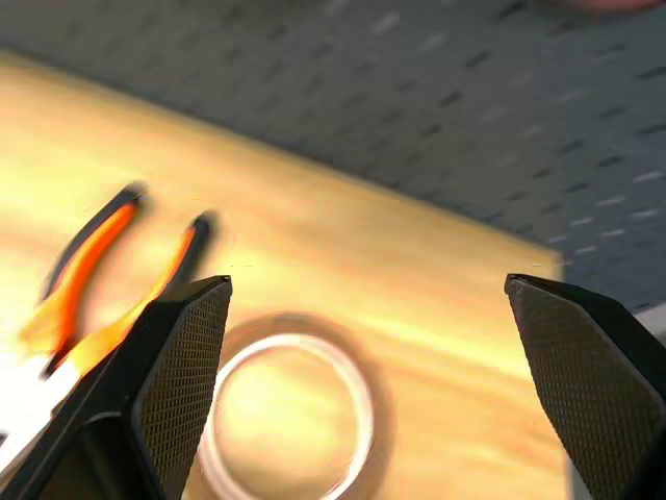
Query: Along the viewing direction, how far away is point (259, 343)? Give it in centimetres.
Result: Approximately 21.3 centimetres
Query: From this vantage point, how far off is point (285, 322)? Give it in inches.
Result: Approximately 8.7 inches
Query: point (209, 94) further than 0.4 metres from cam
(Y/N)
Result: N
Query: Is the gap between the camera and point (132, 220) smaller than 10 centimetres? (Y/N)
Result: N
